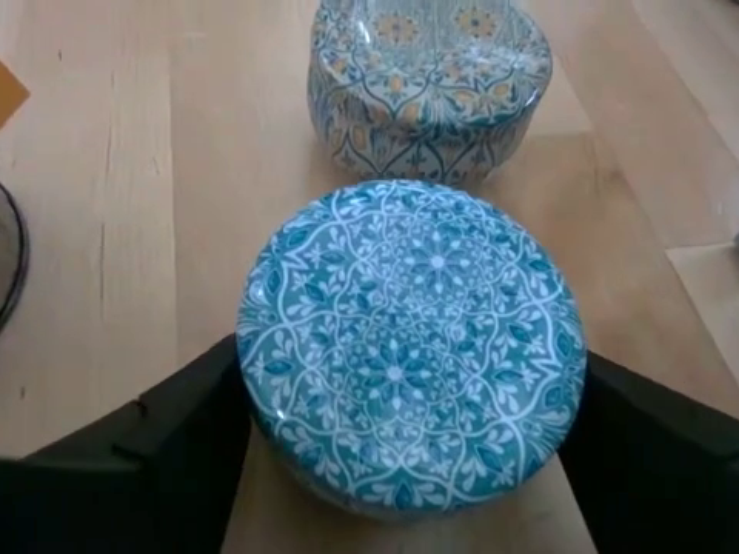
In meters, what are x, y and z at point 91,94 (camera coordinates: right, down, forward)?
(-0.089, -0.058, 0.156)

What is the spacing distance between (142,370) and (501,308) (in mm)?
84

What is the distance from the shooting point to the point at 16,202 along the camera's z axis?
131 mm

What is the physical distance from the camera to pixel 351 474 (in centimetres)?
8.0

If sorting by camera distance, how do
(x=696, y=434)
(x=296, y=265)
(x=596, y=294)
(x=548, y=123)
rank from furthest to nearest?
1. (x=548, y=123)
2. (x=596, y=294)
3. (x=296, y=265)
4. (x=696, y=434)

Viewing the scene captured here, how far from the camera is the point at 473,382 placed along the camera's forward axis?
0.088 meters

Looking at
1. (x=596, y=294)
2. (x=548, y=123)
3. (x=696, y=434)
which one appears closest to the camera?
(x=696, y=434)

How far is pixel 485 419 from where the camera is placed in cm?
8.5

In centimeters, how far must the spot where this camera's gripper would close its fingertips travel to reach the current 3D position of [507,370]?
2.7

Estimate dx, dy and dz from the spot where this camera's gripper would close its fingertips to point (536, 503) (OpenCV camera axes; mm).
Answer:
(31, 34, 6)

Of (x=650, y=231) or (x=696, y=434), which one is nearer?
(x=696, y=434)

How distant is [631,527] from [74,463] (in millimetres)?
77

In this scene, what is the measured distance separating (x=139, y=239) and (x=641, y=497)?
4.96 inches

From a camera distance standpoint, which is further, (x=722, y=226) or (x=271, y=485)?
(x=722, y=226)

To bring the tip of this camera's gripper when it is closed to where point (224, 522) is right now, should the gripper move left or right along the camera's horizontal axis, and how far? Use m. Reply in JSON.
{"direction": "left", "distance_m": 0.032}

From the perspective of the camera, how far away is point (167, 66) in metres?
0.165

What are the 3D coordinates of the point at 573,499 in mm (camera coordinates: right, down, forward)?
(47, 52, 117)

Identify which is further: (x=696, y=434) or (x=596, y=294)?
(x=596, y=294)

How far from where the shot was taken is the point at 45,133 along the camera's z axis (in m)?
0.146

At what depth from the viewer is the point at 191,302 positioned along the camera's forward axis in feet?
0.417

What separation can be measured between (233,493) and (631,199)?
148 mm

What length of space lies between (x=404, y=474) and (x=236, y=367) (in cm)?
3.4

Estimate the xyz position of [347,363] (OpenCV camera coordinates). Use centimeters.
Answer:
(-0.4, 1.5, 8.6)

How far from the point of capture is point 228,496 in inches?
3.42

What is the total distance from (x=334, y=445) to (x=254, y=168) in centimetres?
9.6

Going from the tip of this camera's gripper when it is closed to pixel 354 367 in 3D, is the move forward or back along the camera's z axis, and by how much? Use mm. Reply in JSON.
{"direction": "back", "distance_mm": 23}

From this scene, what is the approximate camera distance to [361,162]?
0.134 m
